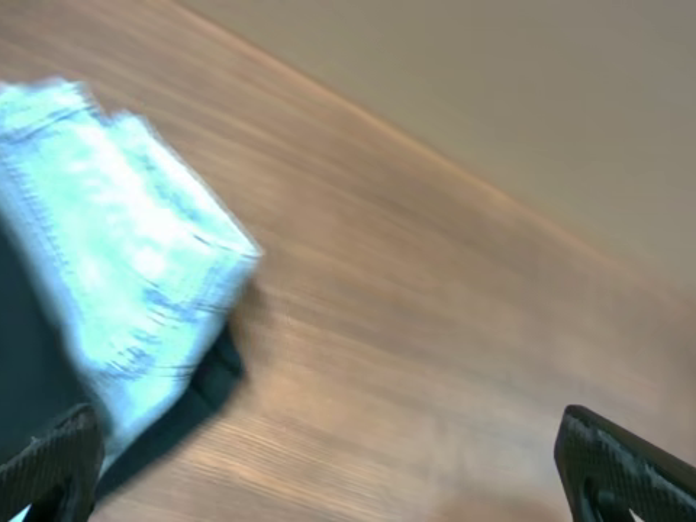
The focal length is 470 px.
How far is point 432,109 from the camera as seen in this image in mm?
473

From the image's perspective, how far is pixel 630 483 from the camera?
0.242 ft

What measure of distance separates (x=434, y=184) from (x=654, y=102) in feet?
0.671

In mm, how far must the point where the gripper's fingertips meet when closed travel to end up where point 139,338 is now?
196

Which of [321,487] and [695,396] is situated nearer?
[321,487]

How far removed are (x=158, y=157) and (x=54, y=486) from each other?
267mm

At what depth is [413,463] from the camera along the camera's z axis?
15.74 inches

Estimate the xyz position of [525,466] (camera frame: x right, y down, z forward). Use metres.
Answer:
(0.167, 0.193, 0.446)

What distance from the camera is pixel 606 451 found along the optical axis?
0.261 ft

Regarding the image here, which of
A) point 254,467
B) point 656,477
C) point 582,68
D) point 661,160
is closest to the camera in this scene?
point 656,477

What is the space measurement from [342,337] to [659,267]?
45.3 cm

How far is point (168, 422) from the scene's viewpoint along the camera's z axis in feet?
1.050

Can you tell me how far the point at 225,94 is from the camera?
1.428 ft

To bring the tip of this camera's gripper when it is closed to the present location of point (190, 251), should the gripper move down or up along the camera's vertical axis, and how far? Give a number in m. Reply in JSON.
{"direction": "up", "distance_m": 0.040}

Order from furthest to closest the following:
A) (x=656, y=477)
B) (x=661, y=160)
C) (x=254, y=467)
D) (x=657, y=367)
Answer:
1. (x=657, y=367)
2. (x=661, y=160)
3. (x=254, y=467)
4. (x=656, y=477)

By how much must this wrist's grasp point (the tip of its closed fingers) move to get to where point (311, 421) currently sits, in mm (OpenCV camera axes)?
(-26, 94, 278)

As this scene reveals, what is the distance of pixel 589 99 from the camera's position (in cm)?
41.5

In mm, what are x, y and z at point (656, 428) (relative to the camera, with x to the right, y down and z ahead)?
(346, 188, 535)

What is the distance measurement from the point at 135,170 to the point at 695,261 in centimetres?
62.7

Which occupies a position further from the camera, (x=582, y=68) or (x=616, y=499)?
(x=582, y=68)

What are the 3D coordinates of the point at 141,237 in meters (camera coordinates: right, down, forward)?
(-0.123, -0.014, 0.275)

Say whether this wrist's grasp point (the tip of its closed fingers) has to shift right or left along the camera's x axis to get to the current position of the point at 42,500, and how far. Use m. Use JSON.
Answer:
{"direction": "left", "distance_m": 0.049}

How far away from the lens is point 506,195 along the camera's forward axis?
1.809 feet

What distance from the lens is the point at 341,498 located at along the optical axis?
0.364 meters

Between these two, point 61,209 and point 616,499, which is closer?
point 616,499

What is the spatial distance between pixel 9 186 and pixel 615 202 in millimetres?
554

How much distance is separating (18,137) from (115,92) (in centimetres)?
13.6
